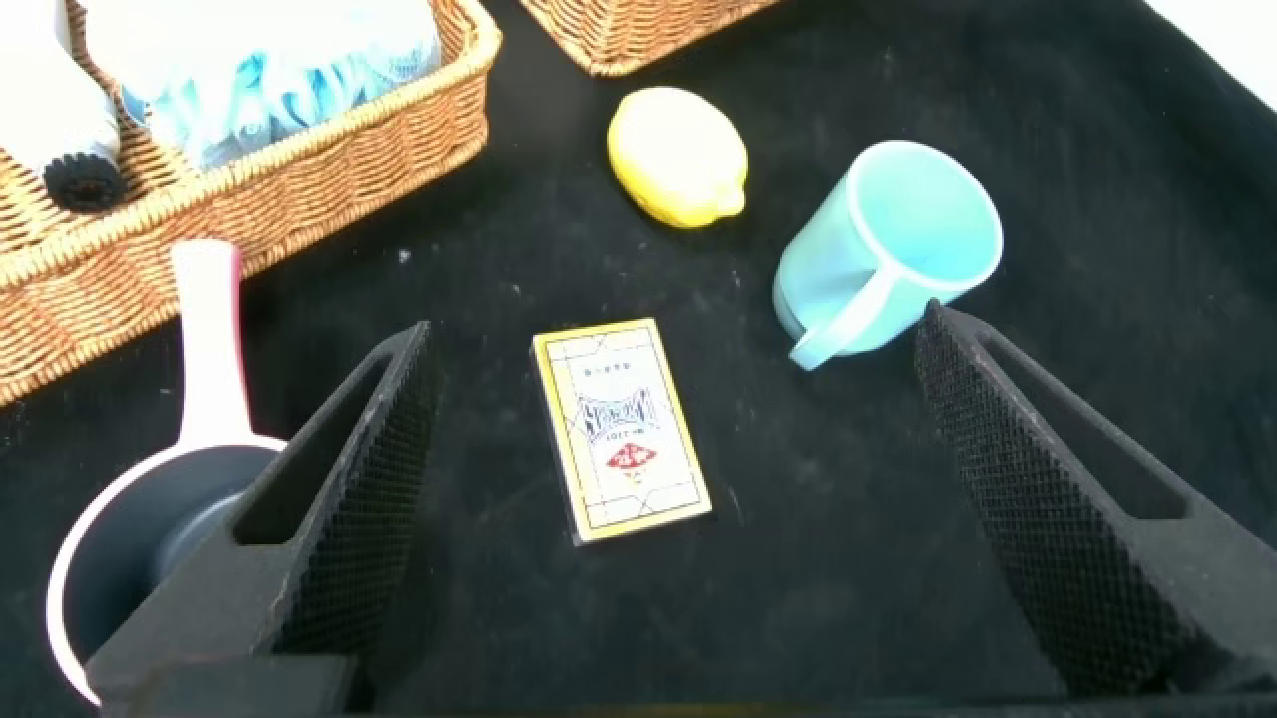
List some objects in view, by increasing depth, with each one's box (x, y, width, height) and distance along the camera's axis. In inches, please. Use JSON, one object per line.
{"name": "pink frying pan", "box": [46, 239, 239, 465], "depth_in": 8.9}
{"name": "wicker basket", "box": [0, 0, 501, 405], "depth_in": 9.2}
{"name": "white bottle", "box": [0, 0, 124, 211], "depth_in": 10.5}
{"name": "playing card box", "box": [533, 319, 179, 225], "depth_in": 11.3}
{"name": "light blue mug", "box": [774, 140, 230, 231], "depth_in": 13.0}
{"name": "yellow lemon", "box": [607, 88, 141, 141], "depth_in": 13.0}

